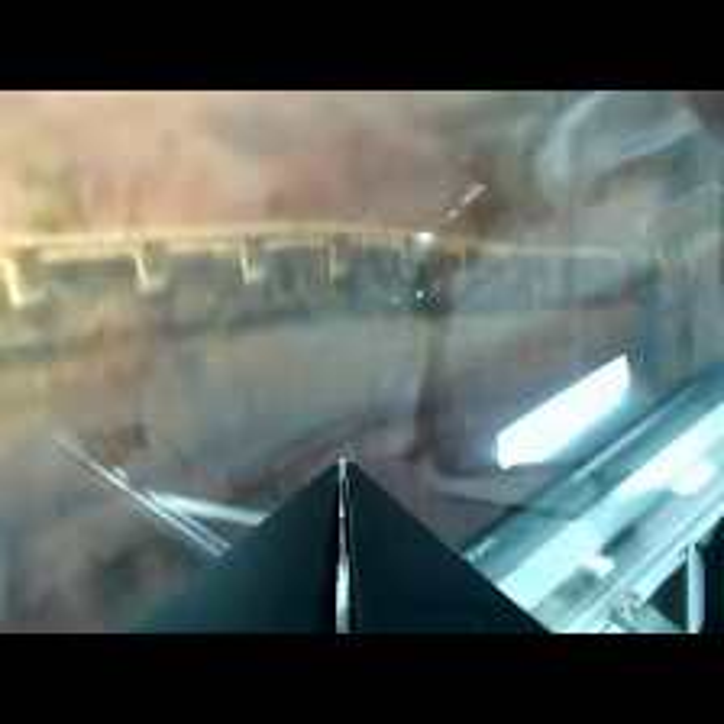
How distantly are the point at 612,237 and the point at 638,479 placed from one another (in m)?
0.218

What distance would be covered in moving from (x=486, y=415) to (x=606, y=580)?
24.0 centimetres

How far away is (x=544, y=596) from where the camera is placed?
59.6 centimetres

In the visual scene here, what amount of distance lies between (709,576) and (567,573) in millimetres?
215

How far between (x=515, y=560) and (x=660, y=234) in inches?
10.60

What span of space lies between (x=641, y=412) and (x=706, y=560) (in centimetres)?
20.1

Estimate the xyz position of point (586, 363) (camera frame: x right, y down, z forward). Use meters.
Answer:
(0.182, -0.008, 0.566)

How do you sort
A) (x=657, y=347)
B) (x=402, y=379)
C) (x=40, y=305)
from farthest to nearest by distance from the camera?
(x=657, y=347), (x=402, y=379), (x=40, y=305)

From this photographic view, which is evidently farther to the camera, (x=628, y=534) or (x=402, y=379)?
(x=628, y=534)

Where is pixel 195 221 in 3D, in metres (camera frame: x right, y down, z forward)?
(-0.063, -0.068, 0.346)

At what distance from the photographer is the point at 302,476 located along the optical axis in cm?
42.1

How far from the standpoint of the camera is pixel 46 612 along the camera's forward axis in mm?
341

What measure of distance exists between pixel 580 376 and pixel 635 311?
75mm

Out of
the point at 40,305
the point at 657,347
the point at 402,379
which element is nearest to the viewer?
the point at 40,305

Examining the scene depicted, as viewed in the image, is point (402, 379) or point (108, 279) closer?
point (108, 279)

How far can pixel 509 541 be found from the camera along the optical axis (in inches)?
21.75

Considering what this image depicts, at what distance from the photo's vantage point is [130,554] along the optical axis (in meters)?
0.362

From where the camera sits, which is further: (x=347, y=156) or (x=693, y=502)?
(x=693, y=502)

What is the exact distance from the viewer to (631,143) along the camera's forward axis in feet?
1.767

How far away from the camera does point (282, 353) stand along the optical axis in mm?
394

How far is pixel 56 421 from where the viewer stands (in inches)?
12.86

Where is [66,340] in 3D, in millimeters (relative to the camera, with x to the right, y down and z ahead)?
(-112, -14, 322)

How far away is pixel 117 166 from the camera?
31.8 centimetres
